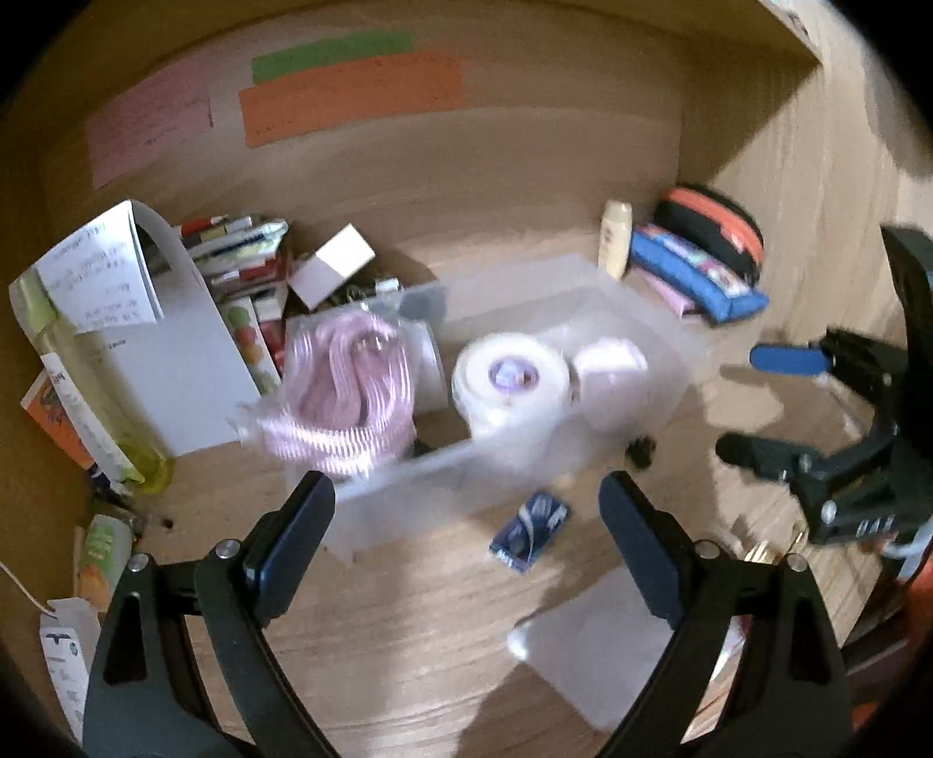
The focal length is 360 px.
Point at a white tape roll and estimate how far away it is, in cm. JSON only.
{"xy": [510, 379], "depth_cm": 20.5}
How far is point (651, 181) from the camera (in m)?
0.384
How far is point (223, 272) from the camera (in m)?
0.194
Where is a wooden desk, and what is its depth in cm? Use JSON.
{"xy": [407, 652], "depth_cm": 15.0}
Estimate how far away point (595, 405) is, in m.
0.179
